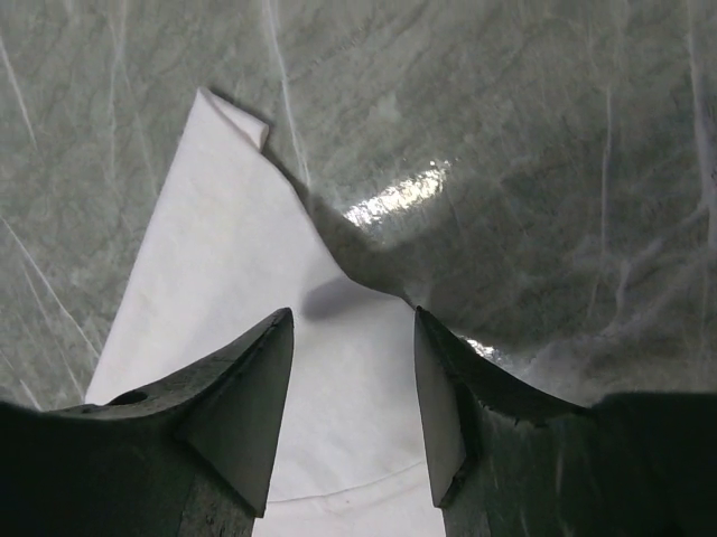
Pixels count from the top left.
**Should the end effector go left or right so it's aligned with the white cloth @ (232, 252)? Return JSON.**
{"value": "left"}

**how far do the fingers have to go forward to get to the white cloth @ (232, 252)
Answer in millimetres. Return JSON.**
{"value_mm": 39}

